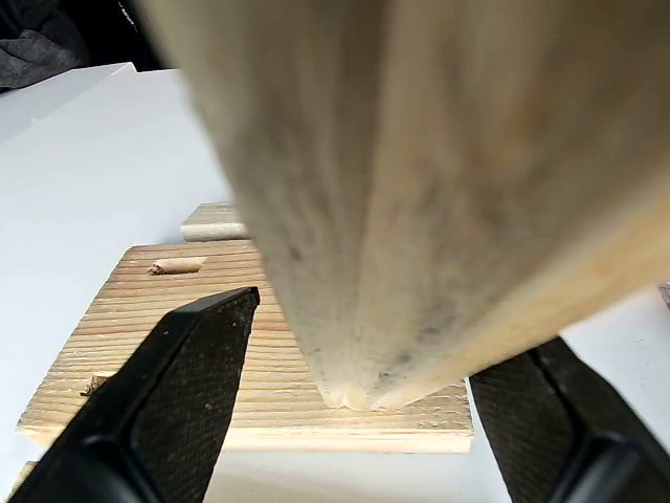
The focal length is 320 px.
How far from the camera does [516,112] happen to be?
4.4 centimetres

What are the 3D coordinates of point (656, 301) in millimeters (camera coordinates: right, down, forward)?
(204, 20, 205)

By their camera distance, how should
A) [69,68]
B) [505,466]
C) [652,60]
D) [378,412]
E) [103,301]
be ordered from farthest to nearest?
[69,68]
[103,301]
[378,412]
[505,466]
[652,60]

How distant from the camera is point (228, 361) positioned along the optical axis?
0.080 metres

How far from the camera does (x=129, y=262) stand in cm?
22.2

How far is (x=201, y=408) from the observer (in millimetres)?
68

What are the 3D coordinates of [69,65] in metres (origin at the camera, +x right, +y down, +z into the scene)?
(-0.628, -0.471, 0.716)

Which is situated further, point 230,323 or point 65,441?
point 230,323

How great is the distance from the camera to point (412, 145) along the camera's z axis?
49mm

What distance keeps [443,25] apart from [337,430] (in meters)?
0.140

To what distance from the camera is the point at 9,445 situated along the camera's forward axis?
0.569 feet

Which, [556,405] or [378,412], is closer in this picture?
[556,405]

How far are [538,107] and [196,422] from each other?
8.1 centimetres

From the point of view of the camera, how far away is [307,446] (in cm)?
14.3

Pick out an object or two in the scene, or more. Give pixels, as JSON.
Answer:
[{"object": "leg", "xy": [419, 178]}, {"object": "board", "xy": [199, 288]}]

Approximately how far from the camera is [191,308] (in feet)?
0.241

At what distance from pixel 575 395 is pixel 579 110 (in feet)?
0.149

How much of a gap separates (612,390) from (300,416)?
119mm
